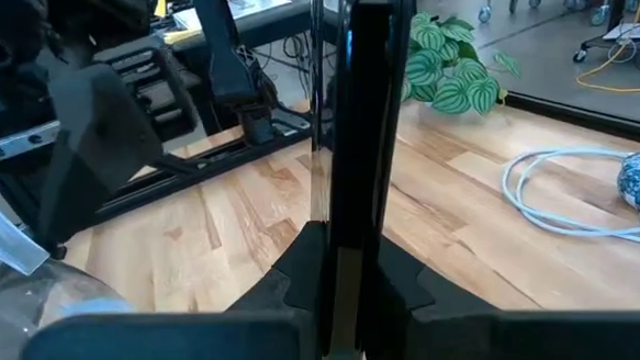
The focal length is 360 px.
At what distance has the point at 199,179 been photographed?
0.615 m

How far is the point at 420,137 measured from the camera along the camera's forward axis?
1.893ft

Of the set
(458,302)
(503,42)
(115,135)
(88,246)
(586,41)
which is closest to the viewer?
(458,302)

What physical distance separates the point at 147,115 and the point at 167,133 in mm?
17

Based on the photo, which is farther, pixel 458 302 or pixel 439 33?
pixel 439 33

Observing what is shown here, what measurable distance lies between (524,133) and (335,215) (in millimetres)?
544

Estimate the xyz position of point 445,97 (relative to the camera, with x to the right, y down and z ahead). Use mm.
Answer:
(203, -135, 577)

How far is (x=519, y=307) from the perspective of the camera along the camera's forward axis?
1.019 ft

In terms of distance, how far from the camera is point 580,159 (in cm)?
44.4

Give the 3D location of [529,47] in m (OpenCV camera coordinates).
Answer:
(1.938, -1.225, 3.279)

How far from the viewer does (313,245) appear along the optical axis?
0.271 feet

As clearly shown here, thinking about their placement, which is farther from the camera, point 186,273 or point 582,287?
point 186,273

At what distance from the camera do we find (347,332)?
0.270 ft

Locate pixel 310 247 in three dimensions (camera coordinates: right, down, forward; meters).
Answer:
(-0.002, 0.016, 0.082)

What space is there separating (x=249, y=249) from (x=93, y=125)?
0.290 meters

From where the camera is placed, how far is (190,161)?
626 millimetres

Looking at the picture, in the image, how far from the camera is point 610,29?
9.675ft

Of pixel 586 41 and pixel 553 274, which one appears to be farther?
pixel 586 41

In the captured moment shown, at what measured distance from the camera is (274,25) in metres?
1.115

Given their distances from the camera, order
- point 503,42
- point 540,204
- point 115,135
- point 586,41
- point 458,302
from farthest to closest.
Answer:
1. point 503,42
2. point 586,41
3. point 540,204
4. point 115,135
5. point 458,302

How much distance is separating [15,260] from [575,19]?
4785mm

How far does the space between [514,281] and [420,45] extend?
1.366 ft

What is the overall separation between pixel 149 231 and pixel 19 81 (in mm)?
365
